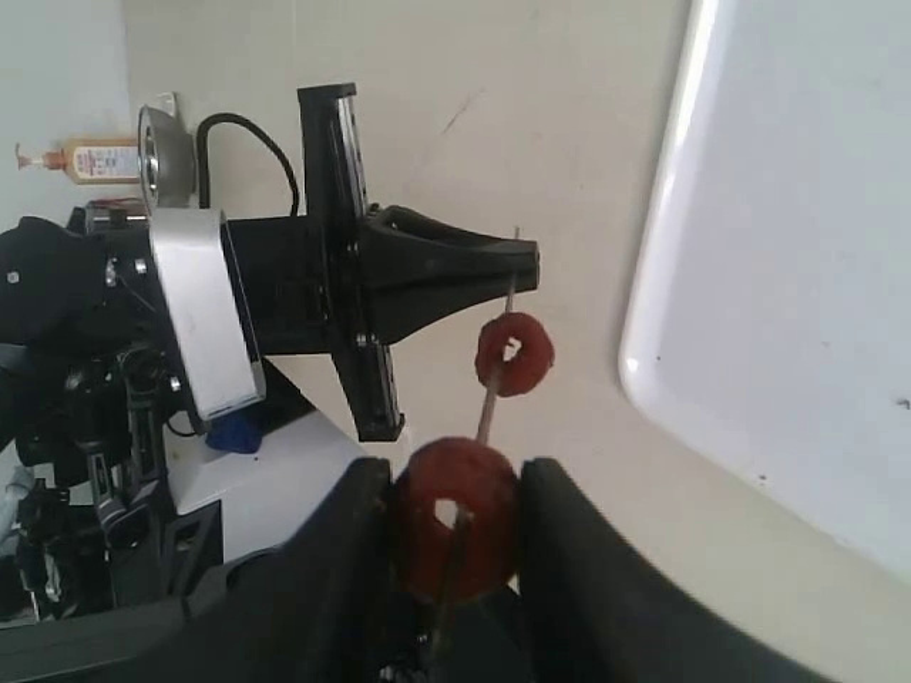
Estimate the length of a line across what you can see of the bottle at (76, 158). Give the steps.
True size ≈ 8.8 cm
Edge pixels: (76, 138), (78, 182)
Size in pixels = √((78 - 76)² + (182 - 138)²) = 44 px
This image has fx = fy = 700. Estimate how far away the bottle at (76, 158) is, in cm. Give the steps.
Depth = focal length · true size / size in pixels = 700 · 8.8 / 44 = 140.0 cm
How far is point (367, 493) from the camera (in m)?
0.101
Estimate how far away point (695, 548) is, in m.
0.382
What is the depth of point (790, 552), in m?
0.333
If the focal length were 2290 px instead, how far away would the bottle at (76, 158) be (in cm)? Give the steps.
Depth = focal length · true size / size in pixels = 2290 · 8.8 / 44 = 458.0 cm
